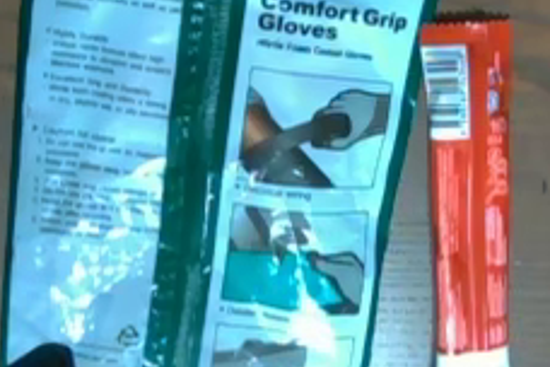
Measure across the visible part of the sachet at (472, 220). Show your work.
Physical span ≈ 2.9 cm
Endpoints: (433, 220), (510, 220)
Apparent span = 510 - 433 = 77 px
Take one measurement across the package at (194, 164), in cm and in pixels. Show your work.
Physical span ≈ 13.4 cm
Endpoints: (16, 136), (395, 197)
Apparent span = √((395 - 16)² + (197 - 136)²) = 384 px
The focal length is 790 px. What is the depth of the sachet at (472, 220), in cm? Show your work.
Distance from the camera = focal length · physical span / apparent span = 790 · 2.9 / 77 = 29.8 cm
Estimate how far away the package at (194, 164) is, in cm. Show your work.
Distance from the camera = focal length · physical span / apparent span = 790 · 13.4 / 384 = 27.6 cm
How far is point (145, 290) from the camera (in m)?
0.280
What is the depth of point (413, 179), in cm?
29.1
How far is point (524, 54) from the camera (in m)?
0.281
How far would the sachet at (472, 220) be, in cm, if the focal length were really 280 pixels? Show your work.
Distance from the camera = focal length · physical span / apparent span = 280 · 2.9 / 77 = 10.5 cm
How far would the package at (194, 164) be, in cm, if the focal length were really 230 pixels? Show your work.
Distance from the camera = focal length · physical span / apparent span = 230 · 13.4 / 384 = 8.0 cm
